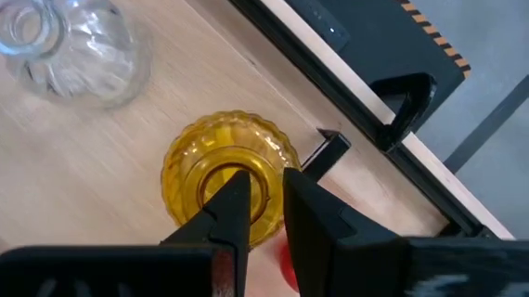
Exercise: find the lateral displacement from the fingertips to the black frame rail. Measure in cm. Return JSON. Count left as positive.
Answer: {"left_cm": -25.7}
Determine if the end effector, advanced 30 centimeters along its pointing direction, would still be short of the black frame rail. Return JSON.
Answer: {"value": false}
